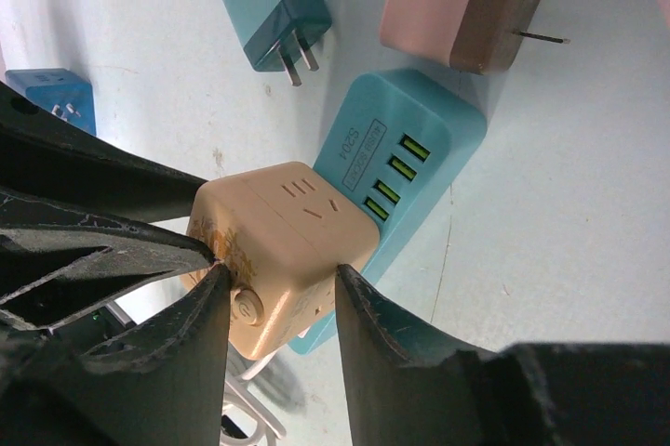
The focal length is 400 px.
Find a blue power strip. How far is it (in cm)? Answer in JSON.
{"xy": [407, 132], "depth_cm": 14.8}
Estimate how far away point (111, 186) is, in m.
0.161
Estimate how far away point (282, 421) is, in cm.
33.0
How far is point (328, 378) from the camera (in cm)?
27.1
